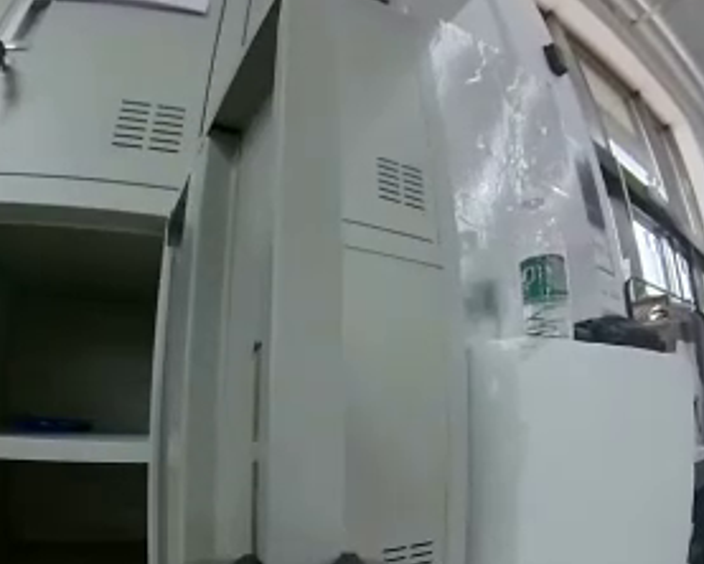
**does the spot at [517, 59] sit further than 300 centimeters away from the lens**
no

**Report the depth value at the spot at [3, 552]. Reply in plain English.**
Estimated at 36.2 centimeters.

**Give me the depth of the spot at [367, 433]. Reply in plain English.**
I'd say 35.7 centimeters.

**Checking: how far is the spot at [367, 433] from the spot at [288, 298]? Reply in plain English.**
approx 29.2 centimeters

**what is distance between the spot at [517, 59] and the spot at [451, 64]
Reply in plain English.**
About 155.6 centimeters.

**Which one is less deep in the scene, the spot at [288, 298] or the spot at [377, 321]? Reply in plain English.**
The spot at [288, 298] is closest.

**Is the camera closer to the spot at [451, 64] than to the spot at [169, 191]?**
no

